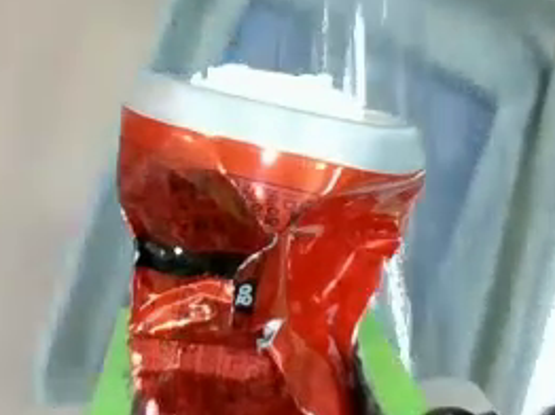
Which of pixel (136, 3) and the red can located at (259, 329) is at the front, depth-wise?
The red can located at (259, 329)
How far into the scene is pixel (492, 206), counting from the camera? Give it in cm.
43.5 cm
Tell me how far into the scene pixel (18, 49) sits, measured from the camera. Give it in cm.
44.0 cm
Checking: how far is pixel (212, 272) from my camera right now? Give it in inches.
5.3 in
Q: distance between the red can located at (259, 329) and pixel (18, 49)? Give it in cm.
36.3 cm
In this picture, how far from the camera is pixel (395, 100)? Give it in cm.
44.7 cm
